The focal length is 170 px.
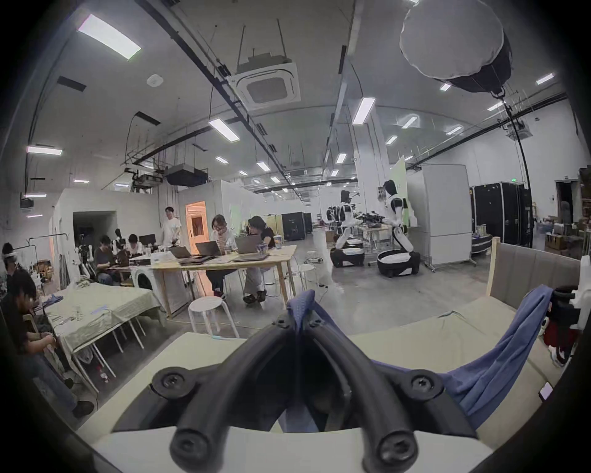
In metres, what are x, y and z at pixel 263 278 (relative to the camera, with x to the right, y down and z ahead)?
(-0.458, 0.580, 2.353)

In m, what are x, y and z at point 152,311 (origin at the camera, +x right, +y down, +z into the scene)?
(-1.462, 0.761, 1.290)

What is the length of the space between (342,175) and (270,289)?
23.382 ft

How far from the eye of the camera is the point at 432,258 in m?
2.38

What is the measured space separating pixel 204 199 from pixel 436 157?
10738 millimetres

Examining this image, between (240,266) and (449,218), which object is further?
(449,218)

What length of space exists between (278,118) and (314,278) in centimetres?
582.0

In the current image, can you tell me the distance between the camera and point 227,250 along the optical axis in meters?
2.00

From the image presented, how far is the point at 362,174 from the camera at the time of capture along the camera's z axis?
5169mm

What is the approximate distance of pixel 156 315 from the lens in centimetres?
134.1

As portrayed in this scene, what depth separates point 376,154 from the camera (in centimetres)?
496.8

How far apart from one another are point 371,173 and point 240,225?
5.72 m

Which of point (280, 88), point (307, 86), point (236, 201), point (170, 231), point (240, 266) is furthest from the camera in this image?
point (236, 201)

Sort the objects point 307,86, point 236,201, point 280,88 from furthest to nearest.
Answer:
point 236,201
point 307,86
point 280,88

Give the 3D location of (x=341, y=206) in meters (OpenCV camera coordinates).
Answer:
(0.898, -0.605, 3.337)

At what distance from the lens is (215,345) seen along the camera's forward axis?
0.73 meters

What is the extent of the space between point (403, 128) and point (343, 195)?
220.01 inches

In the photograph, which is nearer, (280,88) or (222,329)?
(222,329)

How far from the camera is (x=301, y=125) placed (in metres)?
6.07

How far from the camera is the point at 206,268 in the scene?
1560 mm

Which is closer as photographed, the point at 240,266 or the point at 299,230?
the point at 240,266

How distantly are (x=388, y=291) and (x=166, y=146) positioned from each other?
592.0 centimetres

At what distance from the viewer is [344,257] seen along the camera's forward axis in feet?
10.88
